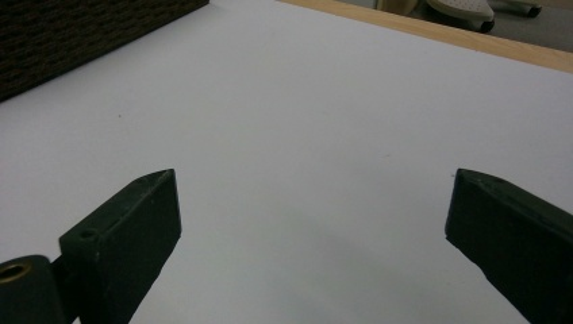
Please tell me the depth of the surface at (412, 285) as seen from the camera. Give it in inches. 7.1 inches
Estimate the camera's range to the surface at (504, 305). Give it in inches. 6.7 inches
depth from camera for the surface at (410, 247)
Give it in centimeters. 19.7 centimeters
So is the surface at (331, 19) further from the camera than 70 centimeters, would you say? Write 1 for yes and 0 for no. 0
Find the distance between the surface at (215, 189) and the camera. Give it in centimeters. 24.2 centimeters
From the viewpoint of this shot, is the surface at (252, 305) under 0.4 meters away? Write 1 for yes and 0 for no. 1
